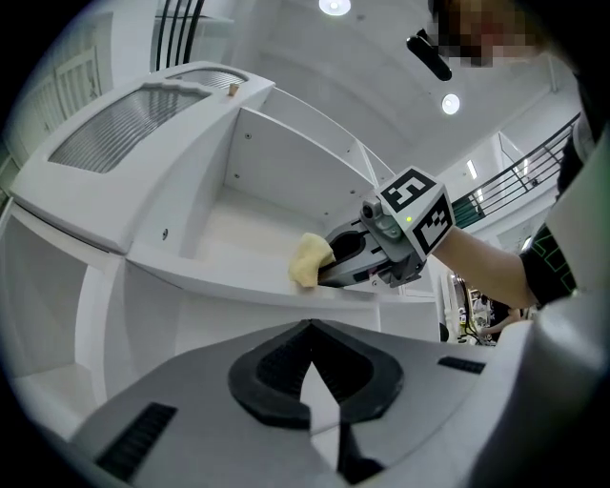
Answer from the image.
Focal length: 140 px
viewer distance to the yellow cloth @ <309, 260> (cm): 16
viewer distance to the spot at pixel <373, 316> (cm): 55
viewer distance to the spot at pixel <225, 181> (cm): 37
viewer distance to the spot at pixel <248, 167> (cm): 33
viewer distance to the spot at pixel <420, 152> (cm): 284
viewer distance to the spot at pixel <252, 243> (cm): 38
